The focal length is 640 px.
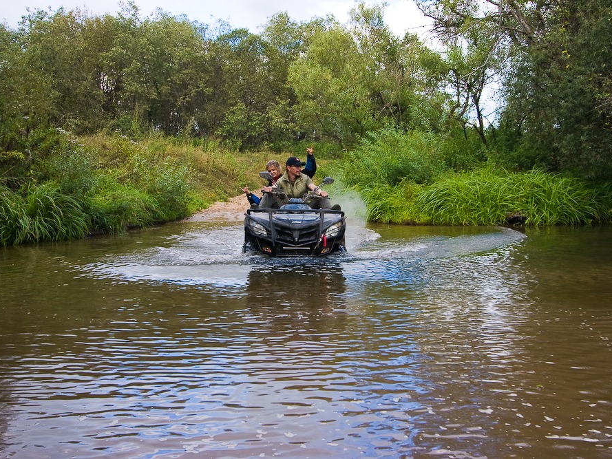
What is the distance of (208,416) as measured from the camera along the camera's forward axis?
372 centimetres

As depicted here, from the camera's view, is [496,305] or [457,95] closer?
[496,305]

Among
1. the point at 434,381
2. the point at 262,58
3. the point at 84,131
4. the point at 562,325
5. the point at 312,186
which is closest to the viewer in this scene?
the point at 434,381

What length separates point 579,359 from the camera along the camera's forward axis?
4.71m

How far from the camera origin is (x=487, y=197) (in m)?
17.4

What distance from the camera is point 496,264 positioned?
9632 millimetres

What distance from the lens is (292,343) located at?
17.7 feet

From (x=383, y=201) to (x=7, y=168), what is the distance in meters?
9.78

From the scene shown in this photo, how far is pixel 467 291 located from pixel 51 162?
1140cm

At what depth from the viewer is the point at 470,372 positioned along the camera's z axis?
175 inches

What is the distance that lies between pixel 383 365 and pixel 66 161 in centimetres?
1281

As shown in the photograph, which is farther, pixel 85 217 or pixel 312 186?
pixel 85 217

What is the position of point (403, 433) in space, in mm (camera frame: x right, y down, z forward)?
(523, 1098, 3436)

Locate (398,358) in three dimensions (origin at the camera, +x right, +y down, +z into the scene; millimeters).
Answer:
(704, 975, 4831)

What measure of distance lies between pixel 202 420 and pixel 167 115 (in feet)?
154

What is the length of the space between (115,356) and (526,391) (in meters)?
3.05

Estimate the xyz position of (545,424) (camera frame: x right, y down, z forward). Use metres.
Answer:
(1.34, 1.09, 3.54)

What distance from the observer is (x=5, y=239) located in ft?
42.4

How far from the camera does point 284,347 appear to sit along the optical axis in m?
5.26

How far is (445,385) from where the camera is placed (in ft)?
13.7

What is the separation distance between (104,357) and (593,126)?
47.8ft

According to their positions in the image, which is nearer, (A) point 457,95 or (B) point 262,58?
(A) point 457,95

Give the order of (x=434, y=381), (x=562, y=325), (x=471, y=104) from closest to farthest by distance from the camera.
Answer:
1. (x=434, y=381)
2. (x=562, y=325)
3. (x=471, y=104)
